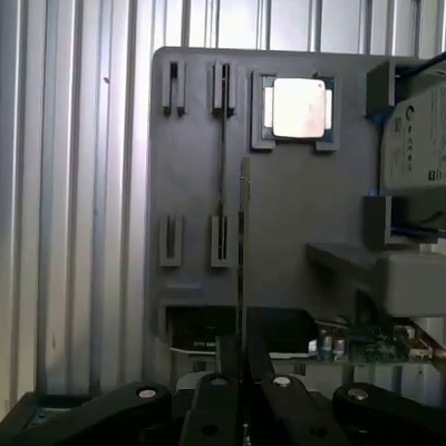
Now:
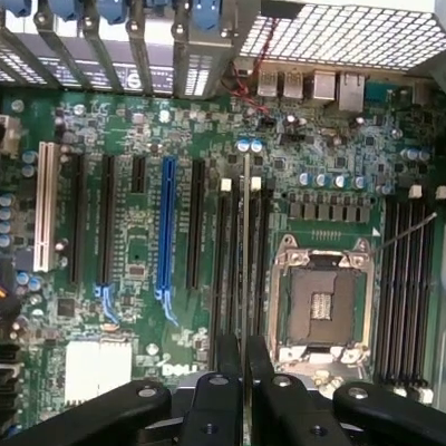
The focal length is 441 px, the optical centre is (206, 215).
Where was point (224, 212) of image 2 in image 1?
out of view
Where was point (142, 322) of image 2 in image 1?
out of view
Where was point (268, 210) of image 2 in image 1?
out of view
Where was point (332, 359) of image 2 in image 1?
out of view
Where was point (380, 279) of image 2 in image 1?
out of view
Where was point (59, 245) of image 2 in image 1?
out of view
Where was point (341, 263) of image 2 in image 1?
out of view
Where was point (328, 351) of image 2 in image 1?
out of view
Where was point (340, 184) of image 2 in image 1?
out of view
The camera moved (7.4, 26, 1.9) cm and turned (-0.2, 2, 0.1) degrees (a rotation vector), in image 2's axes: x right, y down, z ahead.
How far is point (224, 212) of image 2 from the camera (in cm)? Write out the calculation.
In image 1: out of view, so can't triangulate
Depth: about 30.9 cm
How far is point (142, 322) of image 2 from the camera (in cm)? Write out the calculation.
In image 1: out of view, so can't triangulate
Depth: about 31.1 cm
